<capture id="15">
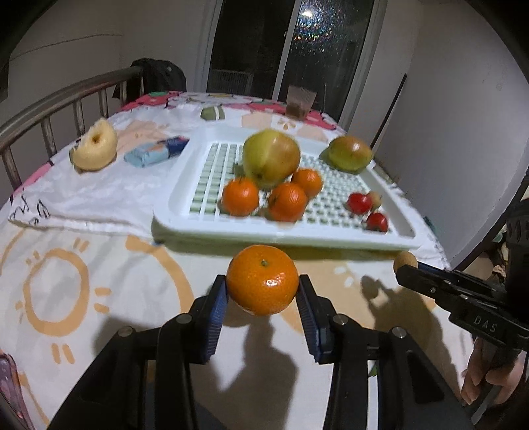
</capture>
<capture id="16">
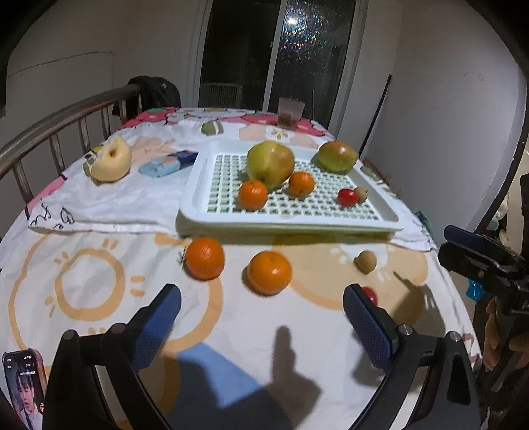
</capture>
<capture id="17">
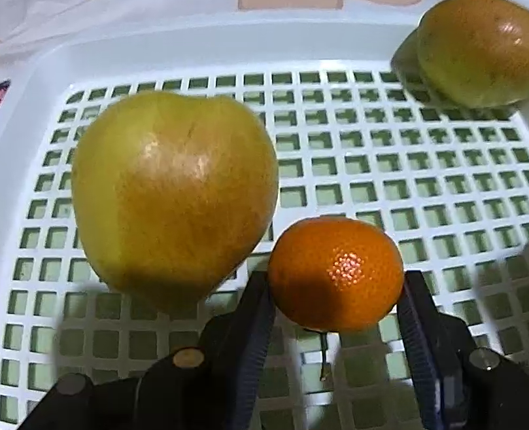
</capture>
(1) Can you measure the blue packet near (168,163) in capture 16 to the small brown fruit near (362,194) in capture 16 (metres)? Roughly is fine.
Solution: 0.32 m
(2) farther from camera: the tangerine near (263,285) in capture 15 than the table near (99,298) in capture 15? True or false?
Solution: false
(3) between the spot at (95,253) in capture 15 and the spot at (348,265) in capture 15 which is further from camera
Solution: the spot at (348,265) in capture 15
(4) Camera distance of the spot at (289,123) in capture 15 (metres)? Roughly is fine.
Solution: 0.46 m
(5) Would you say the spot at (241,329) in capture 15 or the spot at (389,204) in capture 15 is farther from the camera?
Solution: the spot at (389,204) in capture 15
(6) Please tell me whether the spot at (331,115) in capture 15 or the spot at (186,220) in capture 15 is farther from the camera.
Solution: the spot at (331,115) in capture 15
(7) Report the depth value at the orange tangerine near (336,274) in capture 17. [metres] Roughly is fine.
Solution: 0.10 m
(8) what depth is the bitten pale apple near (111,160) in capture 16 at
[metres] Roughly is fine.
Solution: 0.25 m
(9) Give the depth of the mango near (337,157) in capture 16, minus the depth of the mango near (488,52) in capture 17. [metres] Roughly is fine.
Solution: 0.20 m
